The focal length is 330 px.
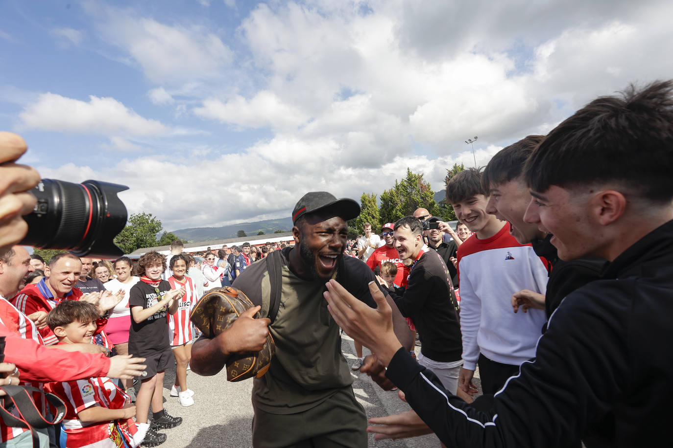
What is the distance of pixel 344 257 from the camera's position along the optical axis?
265 cm

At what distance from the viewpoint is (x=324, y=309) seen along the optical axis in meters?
2.49

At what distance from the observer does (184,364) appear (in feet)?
17.9

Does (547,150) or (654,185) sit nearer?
(654,185)

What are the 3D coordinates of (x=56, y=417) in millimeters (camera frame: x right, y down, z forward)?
(-1899, 1312, 2244)

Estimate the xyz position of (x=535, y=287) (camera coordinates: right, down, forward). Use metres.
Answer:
(1.49, 0.47, 2.48)

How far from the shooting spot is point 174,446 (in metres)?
4.16

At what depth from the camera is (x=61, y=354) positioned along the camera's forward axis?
2215mm

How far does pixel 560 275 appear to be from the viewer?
1521mm

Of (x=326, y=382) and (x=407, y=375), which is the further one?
(x=326, y=382)

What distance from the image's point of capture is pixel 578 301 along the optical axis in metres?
0.97

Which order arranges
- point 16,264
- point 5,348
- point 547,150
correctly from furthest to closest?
point 16,264 → point 5,348 → point 547,150

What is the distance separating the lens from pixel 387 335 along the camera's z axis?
4.39 feet

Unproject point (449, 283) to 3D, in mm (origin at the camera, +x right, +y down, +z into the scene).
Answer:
(1226, 649, 3584)

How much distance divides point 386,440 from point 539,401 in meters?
3.39

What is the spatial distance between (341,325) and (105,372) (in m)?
2.01

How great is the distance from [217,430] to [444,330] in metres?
3.31

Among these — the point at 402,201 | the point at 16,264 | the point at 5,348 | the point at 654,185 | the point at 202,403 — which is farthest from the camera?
the point at 402,201

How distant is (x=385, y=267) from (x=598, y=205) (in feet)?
16.7

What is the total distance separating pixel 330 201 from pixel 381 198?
63.7 meters

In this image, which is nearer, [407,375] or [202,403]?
[407,375]

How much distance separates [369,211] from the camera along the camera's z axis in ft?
220

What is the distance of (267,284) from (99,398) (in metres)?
1.87
